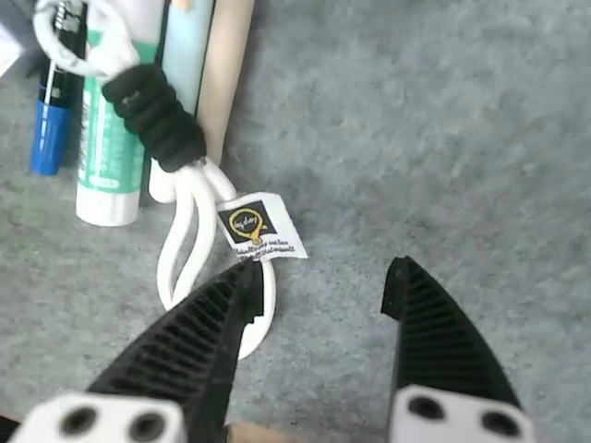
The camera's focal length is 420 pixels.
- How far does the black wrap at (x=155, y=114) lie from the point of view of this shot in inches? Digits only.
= 4.6
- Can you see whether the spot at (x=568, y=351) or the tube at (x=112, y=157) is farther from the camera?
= spot at (x=568, y=351)
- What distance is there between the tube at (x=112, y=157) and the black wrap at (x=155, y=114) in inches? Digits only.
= 1.1
